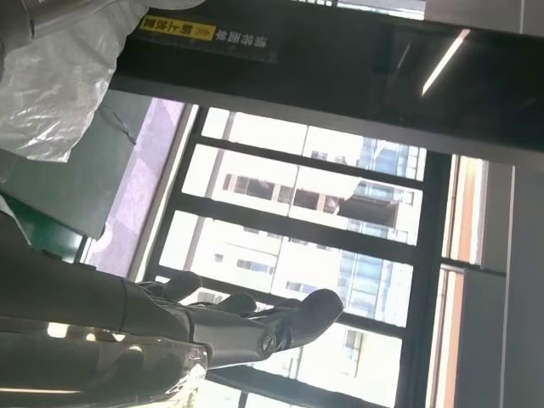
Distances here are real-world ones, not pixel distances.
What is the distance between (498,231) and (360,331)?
1012mm

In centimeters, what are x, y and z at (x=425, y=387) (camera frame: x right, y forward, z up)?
(86.0, 211.2, -103.5)

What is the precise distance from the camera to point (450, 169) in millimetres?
2550

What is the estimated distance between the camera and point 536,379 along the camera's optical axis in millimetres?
1848

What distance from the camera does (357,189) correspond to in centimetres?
258.8

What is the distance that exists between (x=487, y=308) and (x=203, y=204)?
74.02 inches

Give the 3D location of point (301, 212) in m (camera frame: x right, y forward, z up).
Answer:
(0.197, 2.576, -0.063)

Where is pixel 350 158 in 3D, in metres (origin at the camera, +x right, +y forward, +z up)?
(0.553, 2.669, 0.323)

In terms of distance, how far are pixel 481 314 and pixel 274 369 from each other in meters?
1.233

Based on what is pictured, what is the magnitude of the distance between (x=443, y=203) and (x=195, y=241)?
5.520 feet

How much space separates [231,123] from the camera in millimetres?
2894

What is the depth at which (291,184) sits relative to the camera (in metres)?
2.662

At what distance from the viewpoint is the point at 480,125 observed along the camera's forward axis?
0.362 m

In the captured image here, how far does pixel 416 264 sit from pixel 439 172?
0.662 meters

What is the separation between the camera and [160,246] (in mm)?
2551

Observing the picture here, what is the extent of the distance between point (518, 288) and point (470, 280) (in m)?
0.242

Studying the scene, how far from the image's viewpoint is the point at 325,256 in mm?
2450

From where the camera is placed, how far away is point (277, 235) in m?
2.533
